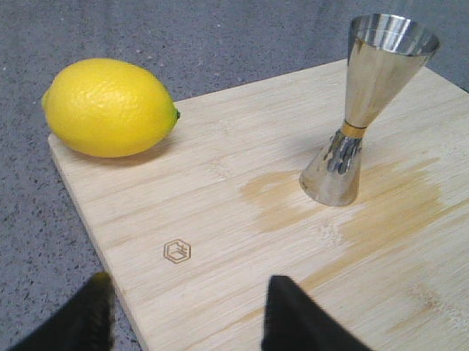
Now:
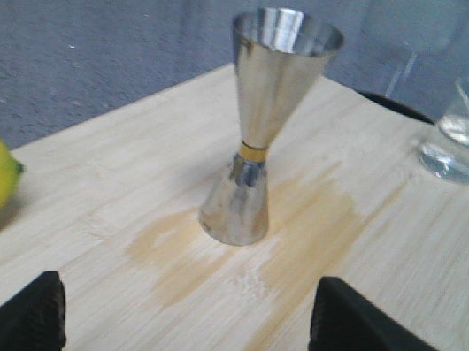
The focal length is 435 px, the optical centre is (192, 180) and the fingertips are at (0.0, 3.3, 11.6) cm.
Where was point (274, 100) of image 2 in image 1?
[375, 89]
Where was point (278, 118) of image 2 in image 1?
[376, 104]
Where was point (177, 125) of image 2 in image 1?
[296, 104]
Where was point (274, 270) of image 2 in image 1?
[352, 229]
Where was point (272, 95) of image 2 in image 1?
[372, 85]
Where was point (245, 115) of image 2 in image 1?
[349, 99]
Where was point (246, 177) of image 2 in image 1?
[342, 149]
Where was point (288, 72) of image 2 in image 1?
[388, 67]
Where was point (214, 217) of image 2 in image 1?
[312, 180]
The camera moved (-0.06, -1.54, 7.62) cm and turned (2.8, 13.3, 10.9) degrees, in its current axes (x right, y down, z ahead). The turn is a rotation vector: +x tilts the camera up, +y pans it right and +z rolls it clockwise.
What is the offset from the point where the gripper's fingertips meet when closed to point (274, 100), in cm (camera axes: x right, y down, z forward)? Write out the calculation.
In image 1: (375, 89)
Lens distortion: small, but there's too little parallax to triangulate reliably
Depth by eye: about 18.2 cm
Right of the camera = (x - centre x) * depth / focal length = (274 - 192) * 18.2 / 435 = 3.4 cm
Down from the camera = (y - centre y) * depth / focal length = (100 - 180) * 18.2 / 435 = -3.3 cm
Offset = (right, down, depth) - fingertips = (3.4, -3.3, 18.2) - (0.0, 3.3, 11.6) = (3.4, -6.6, 6.6) cm
Between the fingers? no
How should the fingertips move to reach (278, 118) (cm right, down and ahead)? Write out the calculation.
In image 1: (376, 104)
Lens distortion: small, but there's too little parallax to triangulate reliably
Depth by eye: about 19.1 cm
Right of the camera = (x - centre x) * depth / focal length = (278 - 192) * 19.1 / 435 = 3.8 cm
Down from the camera = (y - centre y) * depth / focal length = (118 - 180) * 19.1 / 435 = -2.7 cm
Offset = (right, down, depth) - fingertips = (3.8, -2.7, 19.1) - (0.0, 3.3, 11.6) = (3.8, -6.0, 7.5) cm
Between the fingers? no
